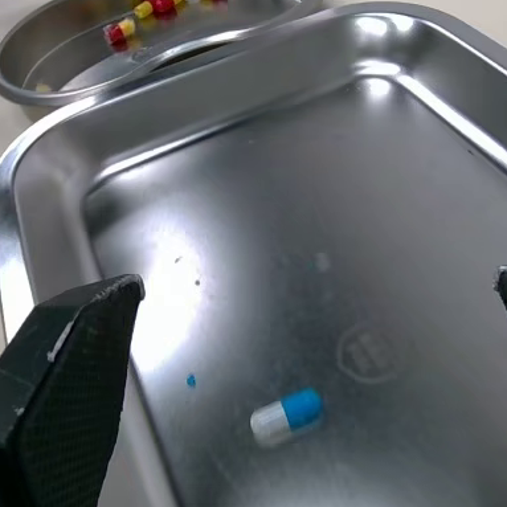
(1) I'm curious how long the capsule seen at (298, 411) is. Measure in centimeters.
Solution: 2.1 centimeters.
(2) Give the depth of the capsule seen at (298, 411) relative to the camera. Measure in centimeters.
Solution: 14.6 centimeters.
